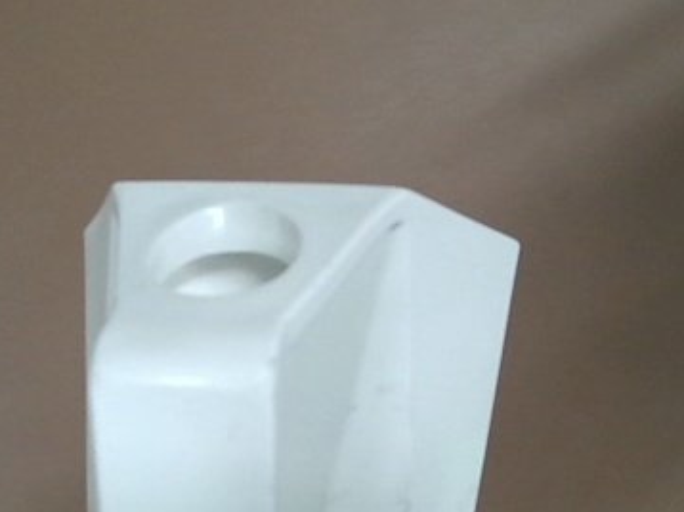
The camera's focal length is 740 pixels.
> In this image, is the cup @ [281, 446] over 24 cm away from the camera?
no
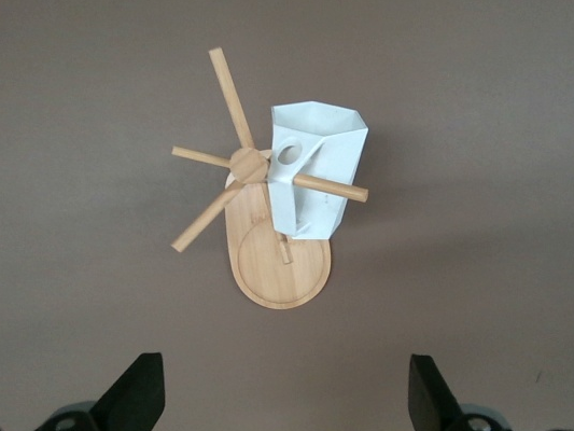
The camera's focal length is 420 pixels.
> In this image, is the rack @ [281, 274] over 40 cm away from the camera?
yes
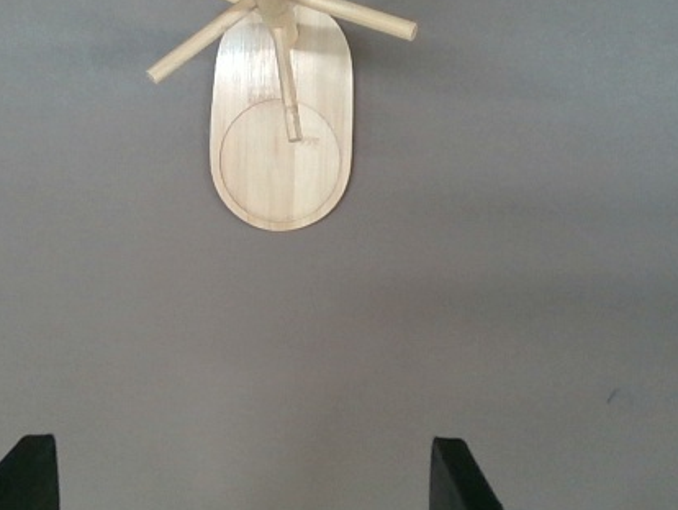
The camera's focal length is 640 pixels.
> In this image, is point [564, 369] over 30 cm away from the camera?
yes
